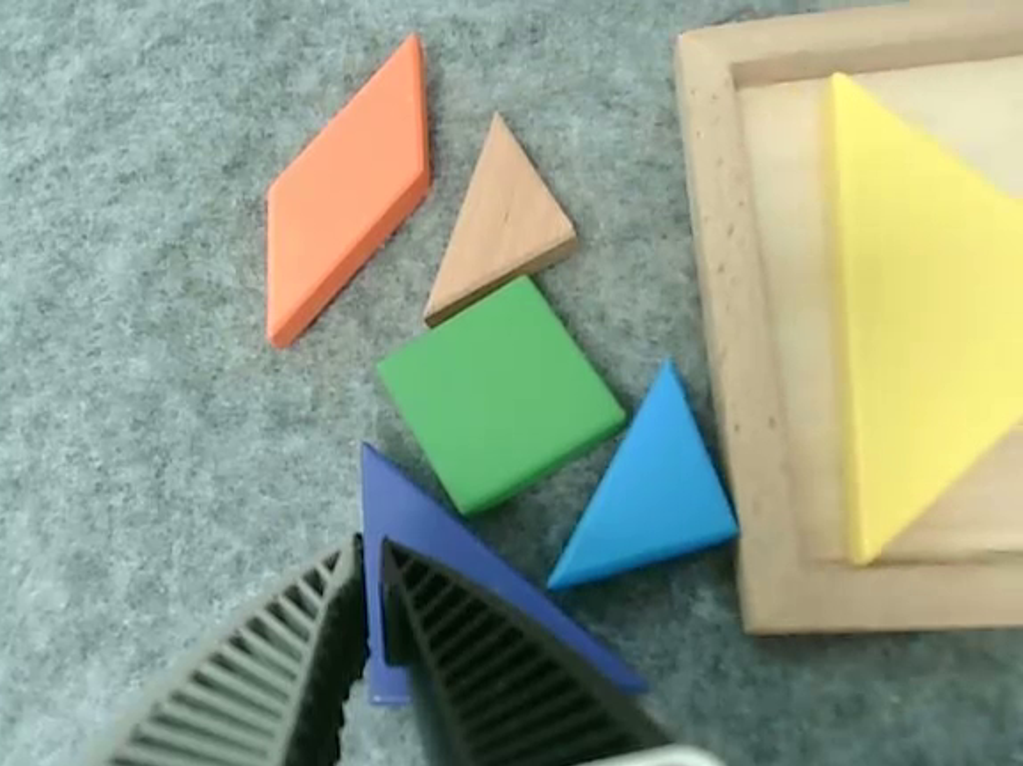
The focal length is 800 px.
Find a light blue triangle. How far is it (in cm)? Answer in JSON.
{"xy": [651, 486], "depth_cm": 13.7}
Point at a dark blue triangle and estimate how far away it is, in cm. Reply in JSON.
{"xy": [415, 523], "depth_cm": 14.3}
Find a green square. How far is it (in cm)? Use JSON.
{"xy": [499, 392], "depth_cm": 14.9}
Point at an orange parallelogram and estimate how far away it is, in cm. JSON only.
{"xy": [346, 194], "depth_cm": 17.1}
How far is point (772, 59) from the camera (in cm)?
15.3
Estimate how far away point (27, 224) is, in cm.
18.6
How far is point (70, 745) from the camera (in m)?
0.153
